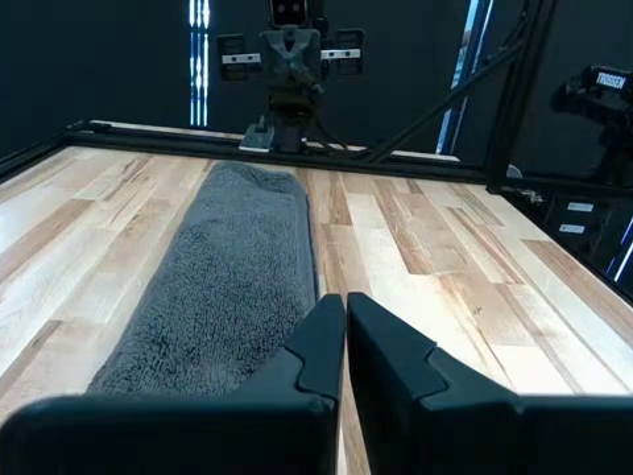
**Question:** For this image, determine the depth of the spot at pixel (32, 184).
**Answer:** 54.2 centimeters

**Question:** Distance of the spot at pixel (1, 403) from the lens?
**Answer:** 24.9 centimeters

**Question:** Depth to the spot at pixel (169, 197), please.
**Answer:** 55.7 centimeters

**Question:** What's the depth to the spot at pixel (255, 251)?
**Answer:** 32.2 centimeters

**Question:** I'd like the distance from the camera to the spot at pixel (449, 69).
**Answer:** 113.9 centimeters

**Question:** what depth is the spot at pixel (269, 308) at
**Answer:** 26.7 centimeters

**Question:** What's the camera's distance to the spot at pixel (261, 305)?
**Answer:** 26.6 centimeters

